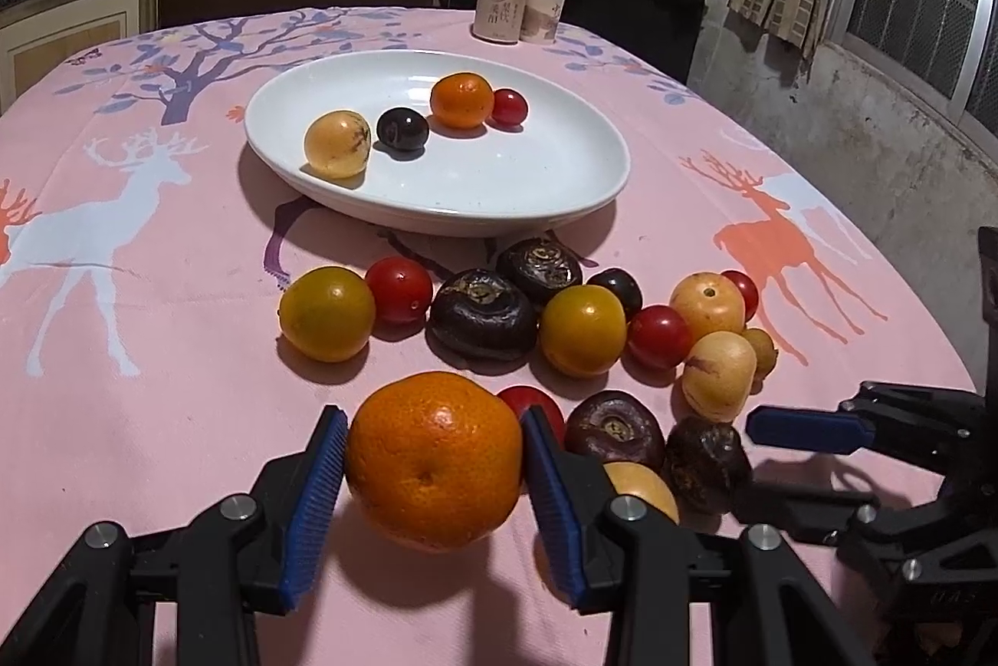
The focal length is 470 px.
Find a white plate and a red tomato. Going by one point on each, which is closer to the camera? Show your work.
White plate: pixel (487, 182), depth ≈ 28.9 cm
Red tomato: pixel (402, 286), depth ≈ 19.5 cm
Comparison: 19.5 < 28.9
Answer: red tomato
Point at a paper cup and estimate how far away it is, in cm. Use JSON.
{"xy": [543, 9], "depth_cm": 55.8}
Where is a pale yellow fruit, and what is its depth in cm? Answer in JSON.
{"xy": [338, 137], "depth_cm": 24.4}
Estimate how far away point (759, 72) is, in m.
1.239
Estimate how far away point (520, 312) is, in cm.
19.3
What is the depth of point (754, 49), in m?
1.228
